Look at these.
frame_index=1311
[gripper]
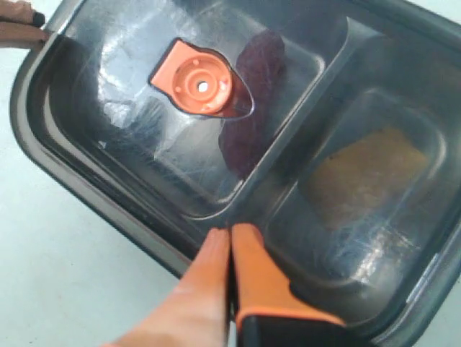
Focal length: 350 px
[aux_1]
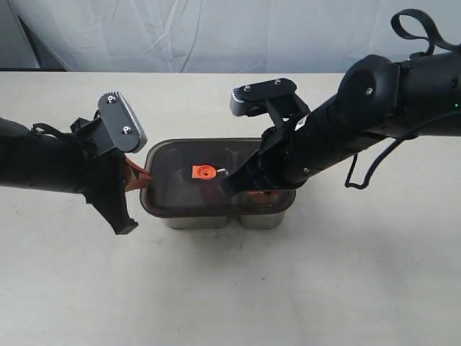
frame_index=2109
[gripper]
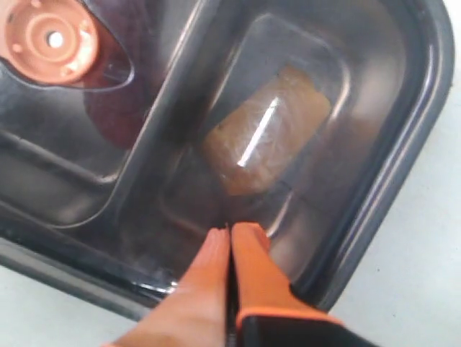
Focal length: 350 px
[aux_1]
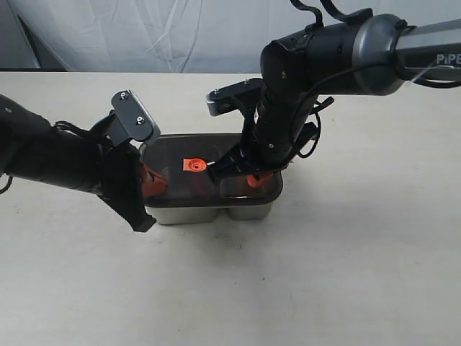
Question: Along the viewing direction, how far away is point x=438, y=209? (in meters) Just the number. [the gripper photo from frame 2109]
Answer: 0.192

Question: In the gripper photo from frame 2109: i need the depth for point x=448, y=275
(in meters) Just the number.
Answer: 0.196

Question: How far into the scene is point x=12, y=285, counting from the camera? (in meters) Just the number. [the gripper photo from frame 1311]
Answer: 0.253

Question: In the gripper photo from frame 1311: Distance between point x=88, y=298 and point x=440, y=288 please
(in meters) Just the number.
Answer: 0.207

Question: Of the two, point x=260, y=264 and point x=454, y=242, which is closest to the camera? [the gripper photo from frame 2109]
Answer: point x=260, y=264

